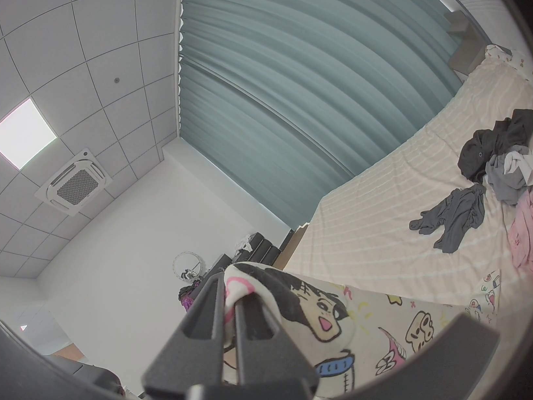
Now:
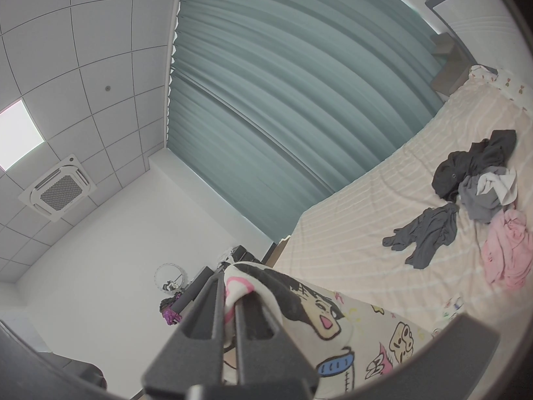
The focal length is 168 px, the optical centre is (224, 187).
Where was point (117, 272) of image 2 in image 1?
[136, 262]
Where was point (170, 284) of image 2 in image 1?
[188, 272]
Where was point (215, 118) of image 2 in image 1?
[228, 103]
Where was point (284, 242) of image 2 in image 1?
[302, 229]
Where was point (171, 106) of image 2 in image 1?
[182, 94]
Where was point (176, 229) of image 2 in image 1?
[192, 217]
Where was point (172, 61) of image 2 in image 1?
[180, 48]
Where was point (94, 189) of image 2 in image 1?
[110, 182]
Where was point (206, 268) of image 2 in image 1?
[224, 256]
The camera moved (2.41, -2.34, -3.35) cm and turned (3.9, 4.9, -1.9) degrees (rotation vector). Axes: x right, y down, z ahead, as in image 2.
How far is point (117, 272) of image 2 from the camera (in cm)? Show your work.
In image 1: (136, 262)
Lens distortion: too large to triangulate
Depth ≈ 237.8 cm
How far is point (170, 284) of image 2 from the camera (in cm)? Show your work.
In image 1: (188, 272)
Lens distortion: too large to triangulate
Depth ≈ 251.8 cm
